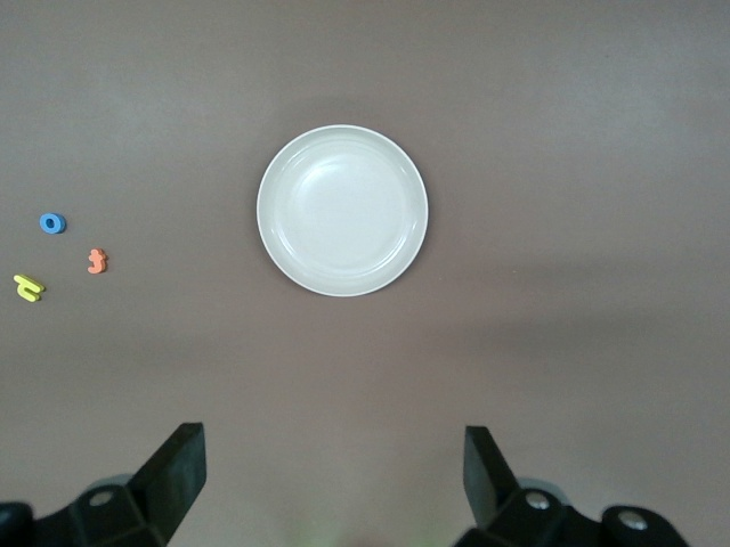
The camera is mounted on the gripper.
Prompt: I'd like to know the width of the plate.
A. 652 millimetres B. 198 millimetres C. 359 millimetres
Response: B

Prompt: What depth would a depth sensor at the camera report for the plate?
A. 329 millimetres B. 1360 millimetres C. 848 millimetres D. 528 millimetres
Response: D

